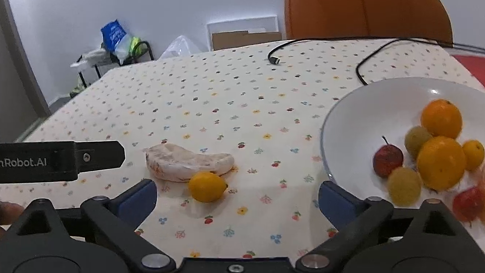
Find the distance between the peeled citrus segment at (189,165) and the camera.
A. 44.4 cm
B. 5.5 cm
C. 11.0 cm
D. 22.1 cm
D. 22.1 cm
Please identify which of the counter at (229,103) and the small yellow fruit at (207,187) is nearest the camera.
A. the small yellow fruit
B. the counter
A. the small yellow fruit
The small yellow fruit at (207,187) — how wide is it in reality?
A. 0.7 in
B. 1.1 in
B. 1.1 in
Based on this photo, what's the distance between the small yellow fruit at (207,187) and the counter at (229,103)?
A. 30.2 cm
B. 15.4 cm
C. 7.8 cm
B. 15.4 cm
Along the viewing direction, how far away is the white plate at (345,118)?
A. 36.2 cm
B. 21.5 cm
B. 21.5 cm
